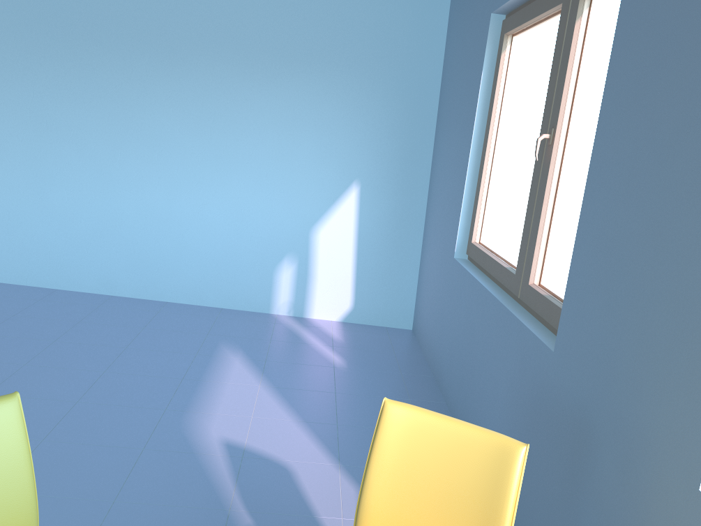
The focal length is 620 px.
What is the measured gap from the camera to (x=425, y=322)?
3.95m

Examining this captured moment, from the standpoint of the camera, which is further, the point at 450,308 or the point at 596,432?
the point at 450,308

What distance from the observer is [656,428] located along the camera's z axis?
1.34 meters

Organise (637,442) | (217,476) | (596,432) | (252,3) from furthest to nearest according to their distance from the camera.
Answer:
(252,3), (217,476), (596,432), (637,442)

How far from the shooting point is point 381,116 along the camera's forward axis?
4.27 metres

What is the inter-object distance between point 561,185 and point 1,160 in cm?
369

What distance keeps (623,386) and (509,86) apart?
2.03m

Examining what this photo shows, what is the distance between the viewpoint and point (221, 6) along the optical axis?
4155 millimetres

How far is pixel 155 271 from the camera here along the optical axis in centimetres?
433

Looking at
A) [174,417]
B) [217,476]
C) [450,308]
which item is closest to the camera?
[217,476]

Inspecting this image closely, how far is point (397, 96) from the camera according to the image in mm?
4270

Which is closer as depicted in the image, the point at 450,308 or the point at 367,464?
the point at 367,464

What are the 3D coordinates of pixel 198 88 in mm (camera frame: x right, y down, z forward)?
(-1030, -1184, 4184)

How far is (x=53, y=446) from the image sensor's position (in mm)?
2376

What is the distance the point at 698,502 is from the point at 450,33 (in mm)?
3565

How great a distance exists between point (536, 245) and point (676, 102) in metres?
0.97

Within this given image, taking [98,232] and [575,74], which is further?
[98,232]

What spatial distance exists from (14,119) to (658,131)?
13.3 ft

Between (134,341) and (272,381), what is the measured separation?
91cm

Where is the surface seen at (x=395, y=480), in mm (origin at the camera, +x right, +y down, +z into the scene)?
(102, 499, 1423)

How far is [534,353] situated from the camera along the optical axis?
208 cm

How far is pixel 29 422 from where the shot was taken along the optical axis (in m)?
2.53

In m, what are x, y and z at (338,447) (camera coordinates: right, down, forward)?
(-0.05, 0.78, 2.63)
